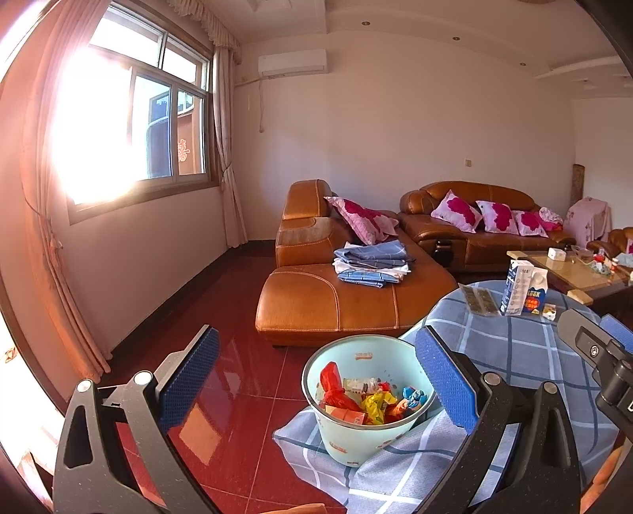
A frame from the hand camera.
### Is distance camera to pixel (296, 126) smaller than 5m?
[A] No
[B] Yes
B

### How far from pixel (506, 179) is pixel (372, 198)?
[A] 0.99m
[B] 1.97m
B

### In terms of depth, which comes first from the camera: pixel (506, 179) or pixel (144, 304)?
[A] pixel (506, 179)
[B] pixel (144, 304)
B

### If you measured from the camera, would pixel (372, 198) or pixel (436, 417) be closer?
[A] pixel (372, 198)
[B] pixel (436, 417)
B

### Estimate depth: pixel (449, 104).
[A] 1.14m
[B] 2.24m
B

